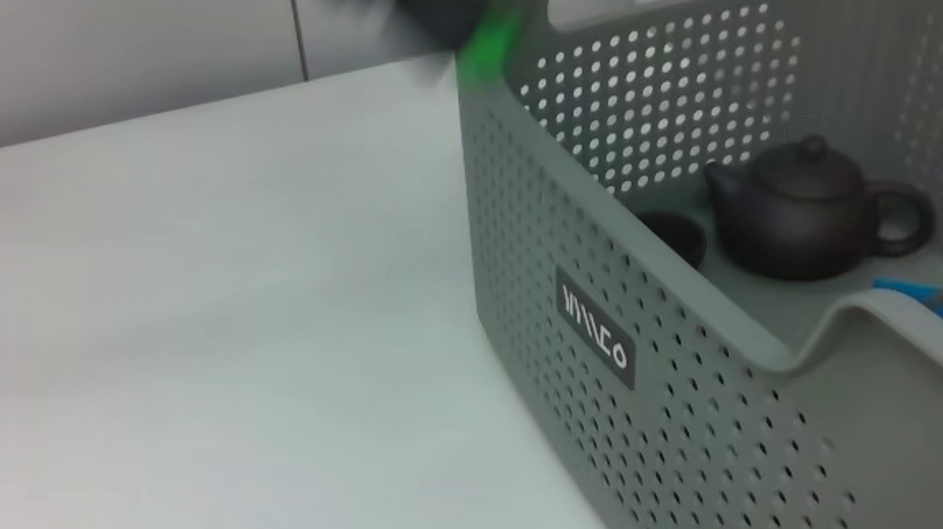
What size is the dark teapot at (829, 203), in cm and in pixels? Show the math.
Physical size: about 9.6 cm
Edges: (719, 234), (902, 184)
Size in pixels = sqrt((902 - 719)^2 + (234 - 184)^2) = 190 px
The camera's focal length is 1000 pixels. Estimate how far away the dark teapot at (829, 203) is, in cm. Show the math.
Distance = focal length * physical size / size in pixels = 1000 * 9.6 / 190 = 50.5 cm
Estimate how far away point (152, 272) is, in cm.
57.9
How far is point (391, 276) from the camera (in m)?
0.56
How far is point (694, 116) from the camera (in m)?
0.53
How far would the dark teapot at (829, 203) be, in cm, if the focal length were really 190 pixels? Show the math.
Distance = focal length * physical size / size in pixels = 190 * 9.6 / 190 = 9.6 cm
